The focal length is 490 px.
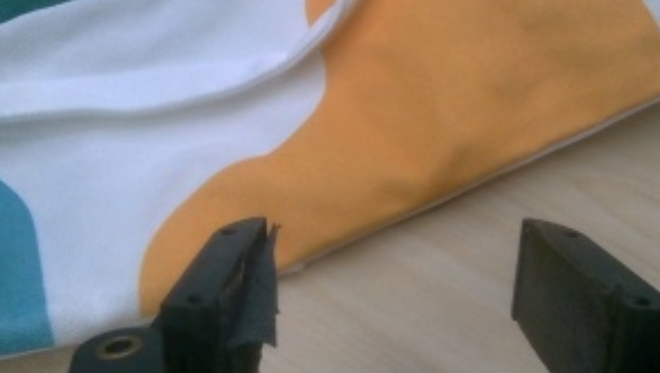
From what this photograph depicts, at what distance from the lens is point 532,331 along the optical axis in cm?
9.2

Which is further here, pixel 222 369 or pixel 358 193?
pixel 358 193

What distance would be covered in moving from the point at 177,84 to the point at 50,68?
0.053 meters

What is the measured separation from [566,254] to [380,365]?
79 mm

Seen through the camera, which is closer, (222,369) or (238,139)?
(222,369)

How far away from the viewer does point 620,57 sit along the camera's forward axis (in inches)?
6.92

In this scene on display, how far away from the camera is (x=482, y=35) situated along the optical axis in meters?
0.178

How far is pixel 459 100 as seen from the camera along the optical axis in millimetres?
173

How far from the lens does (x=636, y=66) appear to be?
0.580 feet

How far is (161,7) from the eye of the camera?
21.4 centimetres

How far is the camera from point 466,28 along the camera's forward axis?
179 millimetres

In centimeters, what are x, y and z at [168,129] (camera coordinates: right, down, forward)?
(-6.1, -2.1, 19.0)

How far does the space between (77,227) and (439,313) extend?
124mm

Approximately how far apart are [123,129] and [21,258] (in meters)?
0.058

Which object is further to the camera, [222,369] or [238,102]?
[238,102]

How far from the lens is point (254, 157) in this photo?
178 millimetres

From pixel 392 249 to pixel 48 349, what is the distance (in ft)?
0.354

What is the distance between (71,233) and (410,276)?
114 millimetres

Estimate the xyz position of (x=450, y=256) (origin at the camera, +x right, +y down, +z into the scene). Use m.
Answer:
(0.041, 0.024, 0.165)

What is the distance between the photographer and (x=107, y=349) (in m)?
0.064

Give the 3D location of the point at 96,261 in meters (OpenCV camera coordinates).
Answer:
(-0.074, 0.024, 0.157)
